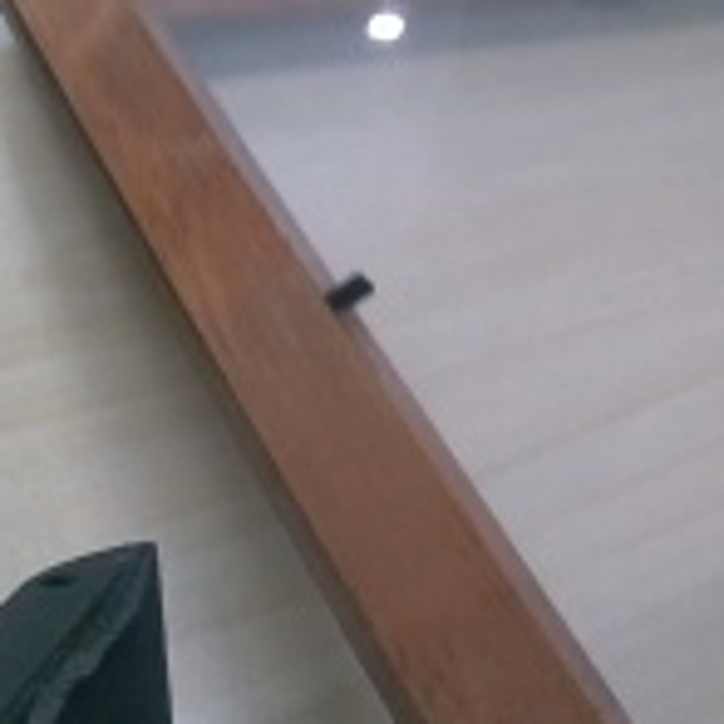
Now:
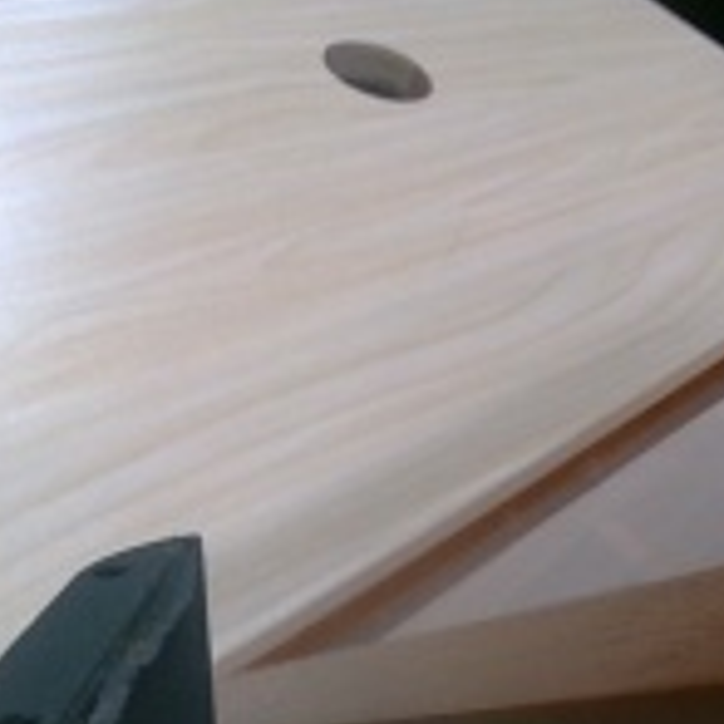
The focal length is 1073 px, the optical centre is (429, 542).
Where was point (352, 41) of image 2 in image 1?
out of view
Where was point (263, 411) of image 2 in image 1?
out of view
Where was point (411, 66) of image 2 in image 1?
out of view
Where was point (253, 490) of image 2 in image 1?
out of view
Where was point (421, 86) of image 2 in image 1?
out of view
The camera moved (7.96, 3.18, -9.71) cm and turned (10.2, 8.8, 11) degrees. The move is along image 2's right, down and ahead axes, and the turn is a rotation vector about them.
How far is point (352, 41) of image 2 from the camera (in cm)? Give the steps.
Match in image 1: out of view, so can't triangulate
Estimated depth ≈ 47.9 cm
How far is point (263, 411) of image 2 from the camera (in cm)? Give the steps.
Match in image 1: out of view, so can't triangulate
Estimated depth ≈ 31.1 cm
